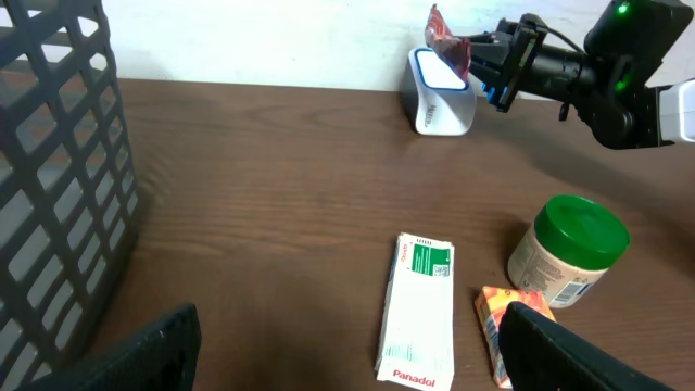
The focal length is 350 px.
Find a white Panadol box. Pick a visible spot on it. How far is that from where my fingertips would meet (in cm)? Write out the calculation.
Where the fingertips would meet: pixel (346, 321), depth ≈ 9.5 cm
White Panadol box: pixel (416, 343), depth ≈ 25.7 cm
Ahead = object depth - fingertip depth = 25.7 - 9.5 = 16.2 cm
Right of the fingertips ≈ 4.9 cm
Down from the fingertips ≈ 7.4 cm
Total distance = sqrt(ahead^2 + right^2 + down^2) = sqrt(16.2^2 + 4.9^2 + 7.4^2) = 18.5 cm
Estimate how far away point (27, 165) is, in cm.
15.7
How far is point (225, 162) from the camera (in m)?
0.43
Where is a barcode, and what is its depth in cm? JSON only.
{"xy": [566, 294], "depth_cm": 29.6}
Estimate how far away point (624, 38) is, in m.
0.35
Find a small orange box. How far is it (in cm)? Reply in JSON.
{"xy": [495, 298], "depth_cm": 28.7}
